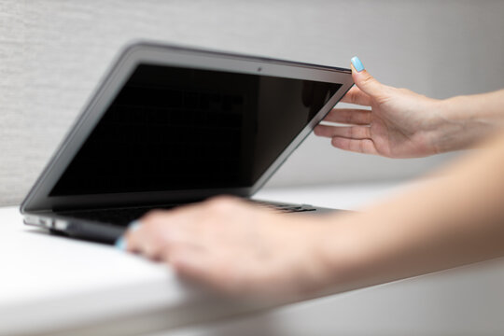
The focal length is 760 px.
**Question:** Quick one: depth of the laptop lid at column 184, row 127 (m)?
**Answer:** Around 0.823 metres.

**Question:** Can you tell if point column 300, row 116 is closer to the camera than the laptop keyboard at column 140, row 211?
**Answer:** no

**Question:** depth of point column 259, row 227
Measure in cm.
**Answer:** The depth is 58.7 centimetres.

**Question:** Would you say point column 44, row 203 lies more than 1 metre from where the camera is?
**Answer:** no

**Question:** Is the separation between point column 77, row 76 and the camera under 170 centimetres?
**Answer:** yes

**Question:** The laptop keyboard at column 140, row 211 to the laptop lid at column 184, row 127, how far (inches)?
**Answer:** About 4.1 inches, straight-line.

